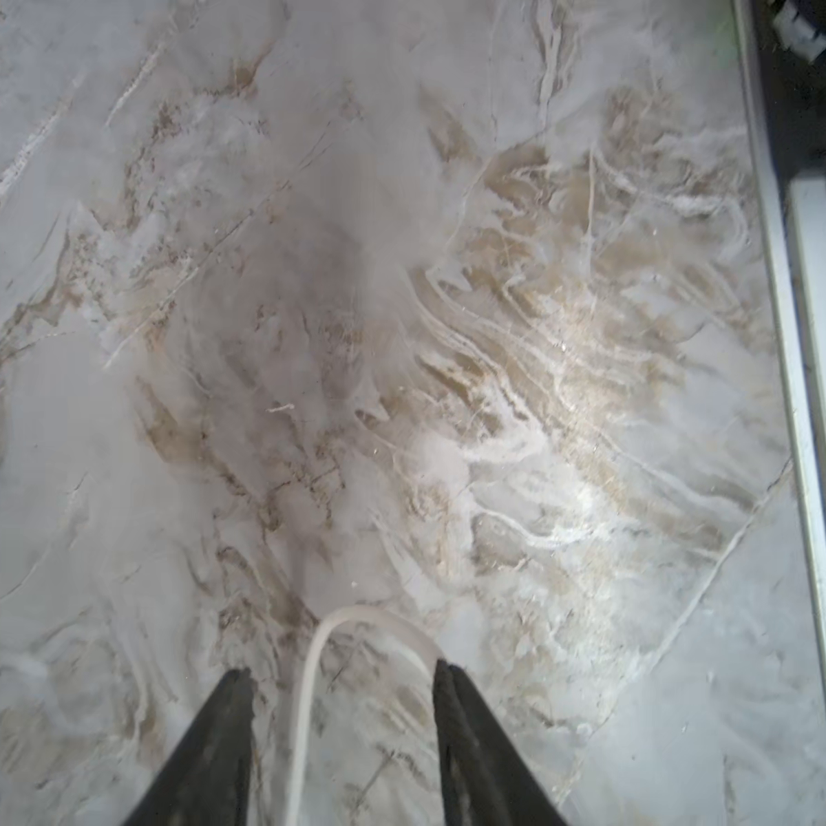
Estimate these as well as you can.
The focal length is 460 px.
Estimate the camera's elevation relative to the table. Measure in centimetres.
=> 28.8 centimetres
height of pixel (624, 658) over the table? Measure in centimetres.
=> 0.0 centimetres
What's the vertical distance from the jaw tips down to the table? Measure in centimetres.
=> 18.7 centimetres
